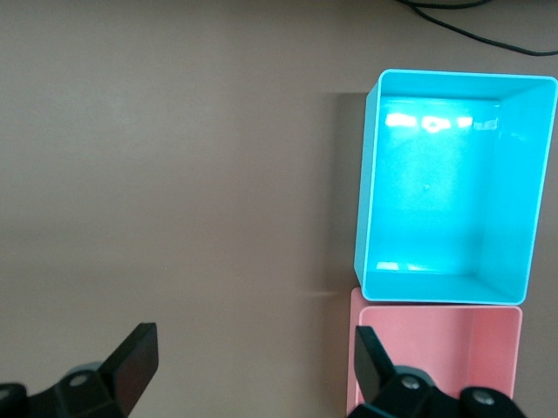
Q: Which sits in front relative to the camera, the spot at (119, 401) or the spot at (14, 338)?
a. the spot at (119, 401)
b. the spot at (14, 338)
A: a.
Q: Estimate the distance between the camera and the spot at (216, 190).
a. 28.2 cm
b. 110.1 cm
c. 217.5 cm
d. 55.7 cm
A: d.
Q: what is distance of the spot at (196, 249) to the camera
a. 57.2 cm
b. 120.4 cm
c. 253.7 cm
d. 534.3 cm
A: a.
